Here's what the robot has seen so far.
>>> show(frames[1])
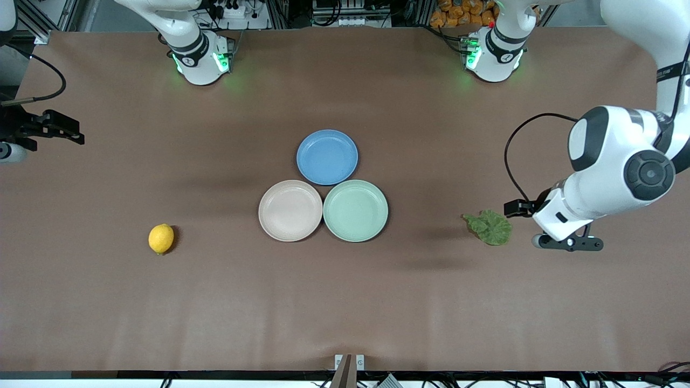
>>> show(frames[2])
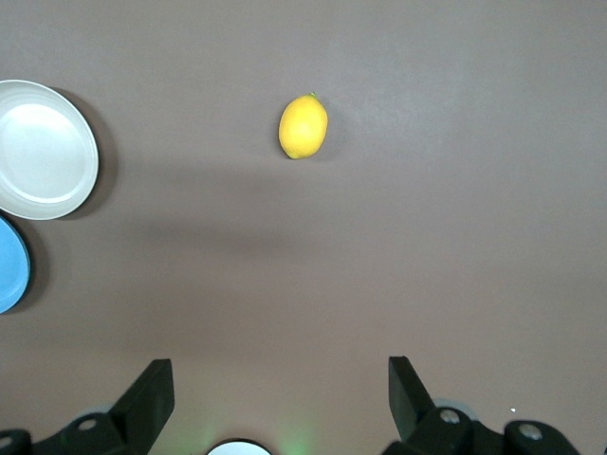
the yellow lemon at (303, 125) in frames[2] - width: 3 in
